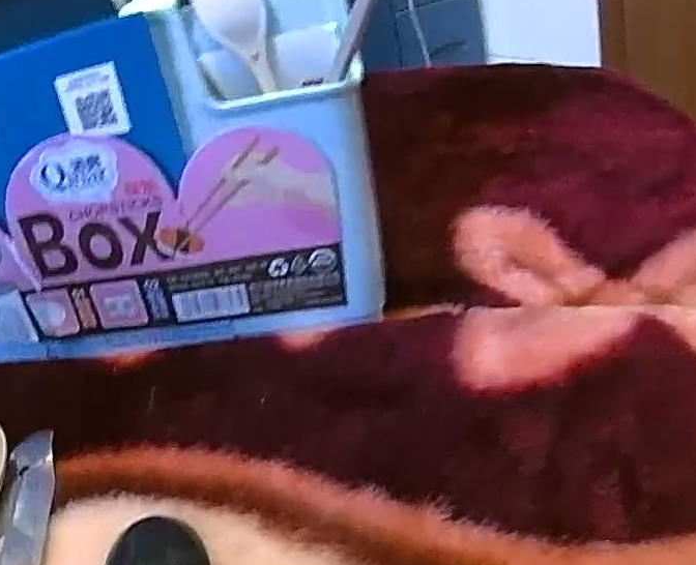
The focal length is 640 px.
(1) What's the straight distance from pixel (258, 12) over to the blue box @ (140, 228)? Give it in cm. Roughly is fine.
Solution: About 10 cm
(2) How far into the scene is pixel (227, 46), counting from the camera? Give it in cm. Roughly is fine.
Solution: About 23 cm
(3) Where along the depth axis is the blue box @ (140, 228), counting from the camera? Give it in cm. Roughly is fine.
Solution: About 20 cm
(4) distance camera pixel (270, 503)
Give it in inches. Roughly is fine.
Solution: About 6 in
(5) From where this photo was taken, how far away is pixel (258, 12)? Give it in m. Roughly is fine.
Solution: About 0.23 m
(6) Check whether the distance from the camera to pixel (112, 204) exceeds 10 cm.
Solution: Yes
